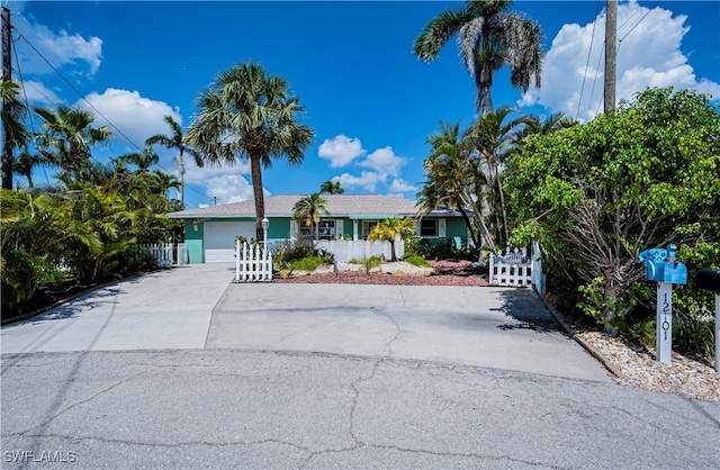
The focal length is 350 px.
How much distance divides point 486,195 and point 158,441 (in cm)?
1279

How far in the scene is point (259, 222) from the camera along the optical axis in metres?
12.8

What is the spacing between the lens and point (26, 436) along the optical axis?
9.23ft

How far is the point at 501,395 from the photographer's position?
139 inches

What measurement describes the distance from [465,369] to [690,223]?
3.85 meters

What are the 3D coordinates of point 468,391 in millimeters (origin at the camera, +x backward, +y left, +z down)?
(-3607, -1131, 1635)

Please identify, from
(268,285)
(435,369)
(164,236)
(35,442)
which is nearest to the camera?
(35,442)

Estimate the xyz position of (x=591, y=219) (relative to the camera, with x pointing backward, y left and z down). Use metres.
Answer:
(-5.20, -3.47, -0.23)

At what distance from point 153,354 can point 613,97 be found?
1027 centimetres

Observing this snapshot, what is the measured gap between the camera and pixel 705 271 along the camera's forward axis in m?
4.13

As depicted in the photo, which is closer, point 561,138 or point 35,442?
point 35,442

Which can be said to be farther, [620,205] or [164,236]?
[164,236]

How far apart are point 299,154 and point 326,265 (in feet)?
15.2

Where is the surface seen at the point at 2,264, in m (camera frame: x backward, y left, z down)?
(-6.37, 6.57, 0.55)

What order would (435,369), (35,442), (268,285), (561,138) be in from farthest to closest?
1. (268,285)
2. (561,138)
3. (435,369)
4. (35,442)

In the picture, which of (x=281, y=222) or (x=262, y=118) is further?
(x=281, y=222)

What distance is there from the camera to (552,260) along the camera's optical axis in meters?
6.81

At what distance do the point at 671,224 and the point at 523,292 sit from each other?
4.24 m

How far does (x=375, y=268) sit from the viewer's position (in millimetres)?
13641

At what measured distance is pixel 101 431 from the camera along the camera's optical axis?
2879mm

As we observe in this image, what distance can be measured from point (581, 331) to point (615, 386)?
2135mm

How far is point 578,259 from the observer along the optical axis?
5820 mm

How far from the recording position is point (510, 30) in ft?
49.2
